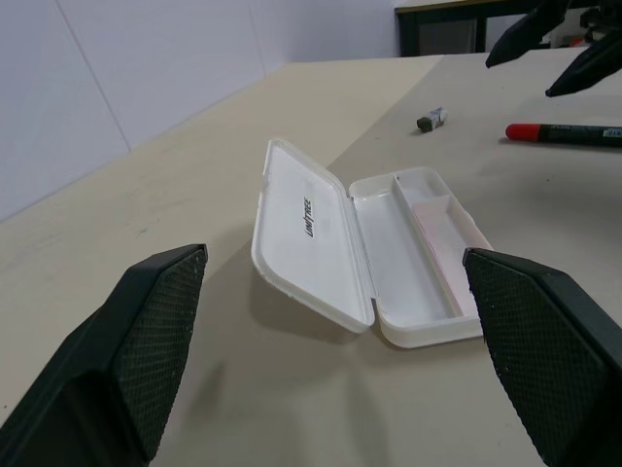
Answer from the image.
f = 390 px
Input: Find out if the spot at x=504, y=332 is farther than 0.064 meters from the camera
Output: yes
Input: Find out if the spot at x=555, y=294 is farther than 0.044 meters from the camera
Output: yes
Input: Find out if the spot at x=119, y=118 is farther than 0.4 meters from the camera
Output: yes
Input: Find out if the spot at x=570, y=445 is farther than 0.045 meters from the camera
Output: yes
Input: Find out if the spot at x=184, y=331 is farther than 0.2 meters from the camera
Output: no
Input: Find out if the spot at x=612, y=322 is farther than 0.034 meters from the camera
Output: yes
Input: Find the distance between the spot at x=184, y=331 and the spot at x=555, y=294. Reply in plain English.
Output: The Euclidean distance from the spot at x=184, y=331 to the spot at x=555, y=294 measures 0.076 meters.
